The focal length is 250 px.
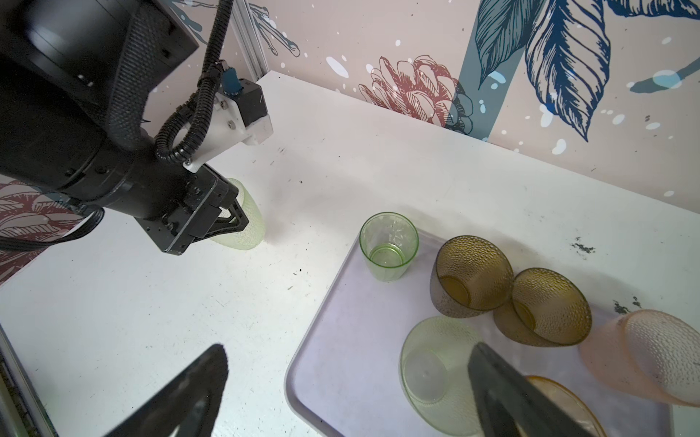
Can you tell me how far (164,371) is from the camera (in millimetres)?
326

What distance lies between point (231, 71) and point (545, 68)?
447 mm

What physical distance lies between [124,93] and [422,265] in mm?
353

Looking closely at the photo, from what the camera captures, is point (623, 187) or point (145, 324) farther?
point (623, 187)

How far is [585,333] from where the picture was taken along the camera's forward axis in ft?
0.769

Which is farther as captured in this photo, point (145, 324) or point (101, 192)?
point (145, 324)

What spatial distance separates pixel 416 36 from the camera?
44.8 cm

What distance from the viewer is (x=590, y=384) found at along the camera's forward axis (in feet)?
0.909

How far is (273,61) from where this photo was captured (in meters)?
0.688

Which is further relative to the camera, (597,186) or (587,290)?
(597,186)

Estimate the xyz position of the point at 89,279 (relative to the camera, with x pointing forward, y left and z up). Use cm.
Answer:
(40.6, 42.9, -10.1)

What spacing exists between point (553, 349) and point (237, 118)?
0.424m

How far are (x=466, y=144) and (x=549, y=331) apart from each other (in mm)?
326

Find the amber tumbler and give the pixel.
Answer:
(560, 401)

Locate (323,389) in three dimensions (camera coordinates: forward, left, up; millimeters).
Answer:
(298, 31, -199)

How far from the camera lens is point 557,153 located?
44.0cm

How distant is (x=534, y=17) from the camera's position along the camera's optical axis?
347mm

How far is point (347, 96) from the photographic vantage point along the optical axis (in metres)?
0.601
